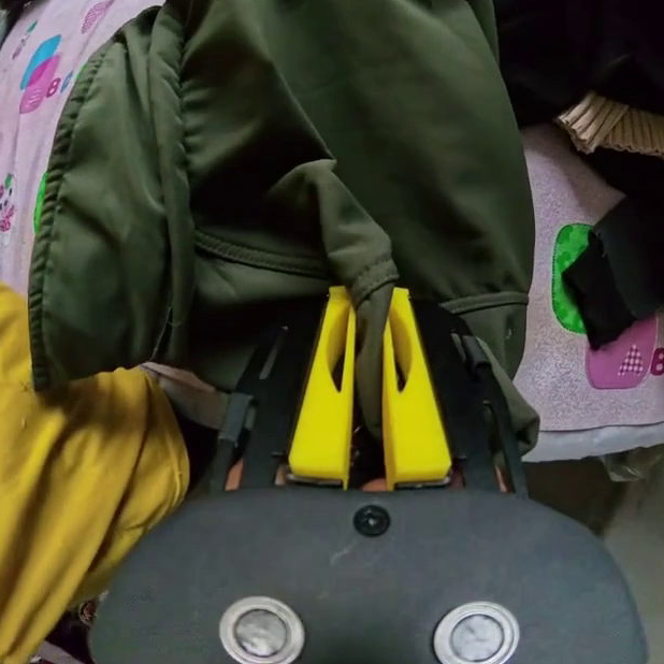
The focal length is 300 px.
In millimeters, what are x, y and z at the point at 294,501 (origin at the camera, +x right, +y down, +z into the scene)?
(-7, 31, 52)

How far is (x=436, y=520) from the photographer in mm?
47

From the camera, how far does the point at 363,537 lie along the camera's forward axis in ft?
0.151

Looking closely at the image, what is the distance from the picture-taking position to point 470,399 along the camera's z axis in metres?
0.072

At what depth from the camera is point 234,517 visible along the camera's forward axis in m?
0.050

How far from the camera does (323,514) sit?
50mm

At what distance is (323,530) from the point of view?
4.8 cm

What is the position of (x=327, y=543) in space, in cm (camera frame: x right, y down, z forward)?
(-0.2, 3.7, 4.6)

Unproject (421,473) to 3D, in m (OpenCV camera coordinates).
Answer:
(0.019, 0.032, 0.061)

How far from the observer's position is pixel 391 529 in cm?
4.7

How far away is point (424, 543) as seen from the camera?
4.4 centimetres

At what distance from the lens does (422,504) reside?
0.049 meters
